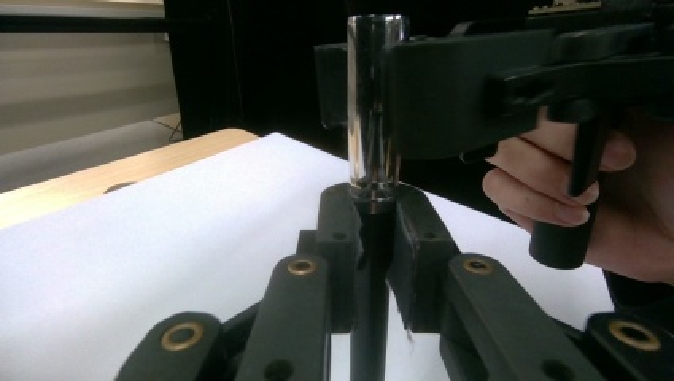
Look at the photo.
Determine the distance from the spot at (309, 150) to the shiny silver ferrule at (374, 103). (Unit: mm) 470 mm or so.
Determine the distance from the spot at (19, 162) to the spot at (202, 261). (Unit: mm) 1612 mm or so.
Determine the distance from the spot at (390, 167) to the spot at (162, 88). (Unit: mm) 1831 mm or so.
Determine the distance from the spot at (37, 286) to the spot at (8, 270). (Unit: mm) 32 mm or so.
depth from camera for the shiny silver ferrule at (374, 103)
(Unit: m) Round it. 0.08 m from the camera.
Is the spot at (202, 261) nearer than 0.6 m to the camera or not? yes
